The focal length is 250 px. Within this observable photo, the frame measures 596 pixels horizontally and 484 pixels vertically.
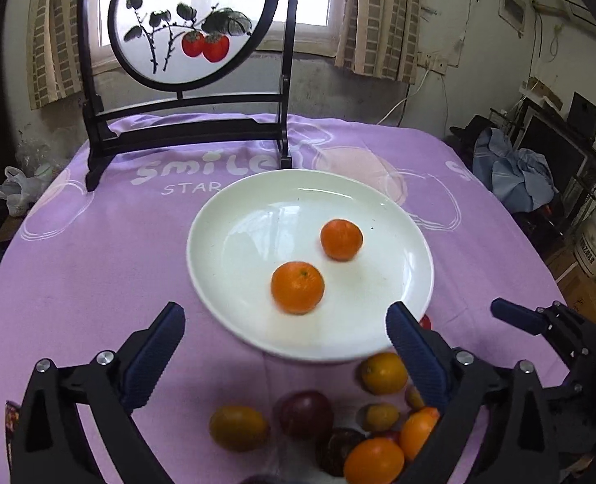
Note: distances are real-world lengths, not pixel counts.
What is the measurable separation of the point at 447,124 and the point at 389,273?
1268 mm

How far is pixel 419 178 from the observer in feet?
1.353

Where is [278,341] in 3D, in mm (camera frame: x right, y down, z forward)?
(-16, 82, 195)

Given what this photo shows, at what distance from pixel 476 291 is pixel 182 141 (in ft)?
1.660

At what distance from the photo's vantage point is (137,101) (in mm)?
781

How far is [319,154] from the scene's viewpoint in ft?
1.403

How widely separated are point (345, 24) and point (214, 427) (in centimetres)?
103.1

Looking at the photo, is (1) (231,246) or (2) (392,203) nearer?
(1) (231,246)

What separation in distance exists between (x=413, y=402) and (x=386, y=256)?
16.6cm

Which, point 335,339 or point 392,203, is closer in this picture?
point 335,339

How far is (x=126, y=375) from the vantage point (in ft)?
0.193

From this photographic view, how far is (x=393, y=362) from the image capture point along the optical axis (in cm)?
17.4

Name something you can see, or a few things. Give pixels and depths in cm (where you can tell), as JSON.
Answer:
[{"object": "round painted screen", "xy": [190, 26]}, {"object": "white plate", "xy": [369, 308], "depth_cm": 23.5}, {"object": "purple cloth", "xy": [95, 261], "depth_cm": 22.6}]

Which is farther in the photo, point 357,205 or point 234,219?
point 357,205

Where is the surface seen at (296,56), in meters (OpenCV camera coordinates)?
(0.006, -0.728, 0.803)

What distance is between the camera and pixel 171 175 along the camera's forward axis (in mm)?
345

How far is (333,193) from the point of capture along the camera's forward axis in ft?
1.115

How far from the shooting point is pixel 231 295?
0.731 feet
